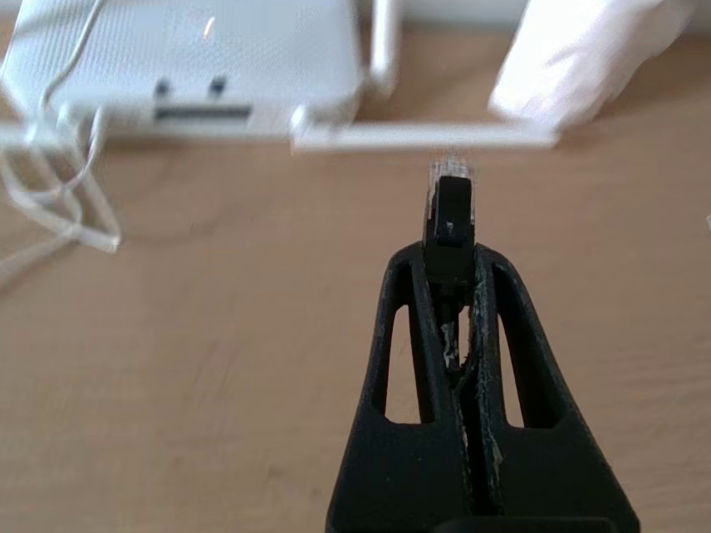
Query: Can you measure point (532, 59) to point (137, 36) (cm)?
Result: The real-world distance between point (532, 59) and point (137, 36) is approximately 25.3cm.
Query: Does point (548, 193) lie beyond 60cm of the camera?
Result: no
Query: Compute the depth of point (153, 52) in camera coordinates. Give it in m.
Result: Relative to the camera, point (153, 52) sits at a depth of 0.338m.
